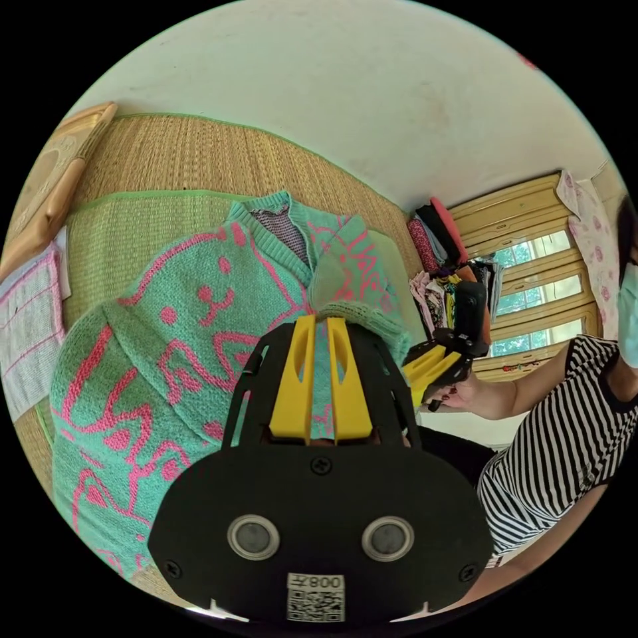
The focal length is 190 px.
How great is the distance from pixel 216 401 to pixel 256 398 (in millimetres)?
151

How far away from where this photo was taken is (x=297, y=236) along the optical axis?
34.9cm

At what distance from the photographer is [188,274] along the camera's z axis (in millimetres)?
181

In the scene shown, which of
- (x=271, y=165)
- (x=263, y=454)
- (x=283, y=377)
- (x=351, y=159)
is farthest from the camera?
(x=351, y=159)

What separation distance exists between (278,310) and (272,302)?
0.054 ft

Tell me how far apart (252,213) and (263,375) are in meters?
0.308

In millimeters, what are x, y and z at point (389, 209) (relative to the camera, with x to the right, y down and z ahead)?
(377, -645, 898)

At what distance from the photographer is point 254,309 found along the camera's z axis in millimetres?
255

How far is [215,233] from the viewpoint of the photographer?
0.214 m

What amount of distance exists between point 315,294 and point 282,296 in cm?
7.2

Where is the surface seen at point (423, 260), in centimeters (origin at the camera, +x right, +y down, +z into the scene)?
(65.2, -40.7, 106.8)

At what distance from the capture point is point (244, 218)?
0.264 metres

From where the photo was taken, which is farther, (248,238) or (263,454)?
(248,238)

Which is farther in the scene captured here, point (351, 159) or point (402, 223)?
point (402, 223)

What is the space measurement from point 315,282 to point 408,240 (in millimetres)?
937

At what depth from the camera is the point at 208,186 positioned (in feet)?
0.755

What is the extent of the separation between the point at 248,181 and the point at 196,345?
12.93 inches

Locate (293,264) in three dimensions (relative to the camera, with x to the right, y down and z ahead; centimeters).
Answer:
(-5.3, -10.8, 32.6)

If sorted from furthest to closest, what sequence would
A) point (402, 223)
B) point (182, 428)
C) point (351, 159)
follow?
point (402, 223) → point (351, 159) → point (182, 428)

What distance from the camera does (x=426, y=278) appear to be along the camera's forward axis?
0.908m

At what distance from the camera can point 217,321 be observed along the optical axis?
0.207 m

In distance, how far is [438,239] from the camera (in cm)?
101.4

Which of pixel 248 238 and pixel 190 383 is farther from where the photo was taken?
pixel 248 238
